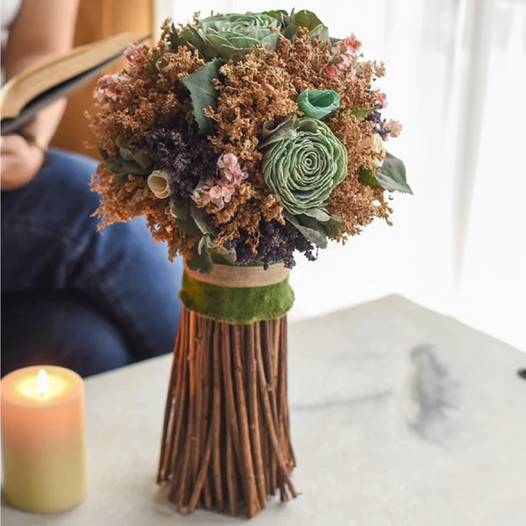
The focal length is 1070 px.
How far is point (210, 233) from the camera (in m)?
0.834
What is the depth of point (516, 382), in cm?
121.9
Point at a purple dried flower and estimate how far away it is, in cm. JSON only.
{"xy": [274, 245], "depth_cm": 83.9}
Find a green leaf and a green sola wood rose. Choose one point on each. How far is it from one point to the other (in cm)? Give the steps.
Green leaf: at (203, 92), depth ≈ 82.1 cm
Green sola wood rose: at (231, 34), depth ≈ 84.8 cm
Gap across the image ≈ 5.5 cm
Depth gap = 84.8 − 82.1 = 2.7 cm
Straight-line distance = √(gap across the image² + depth gap²) = √(5.5² + 2.7²) = 6.1 cm
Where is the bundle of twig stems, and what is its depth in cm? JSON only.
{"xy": [228, 417], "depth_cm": 93.8}
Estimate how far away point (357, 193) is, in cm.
85.6
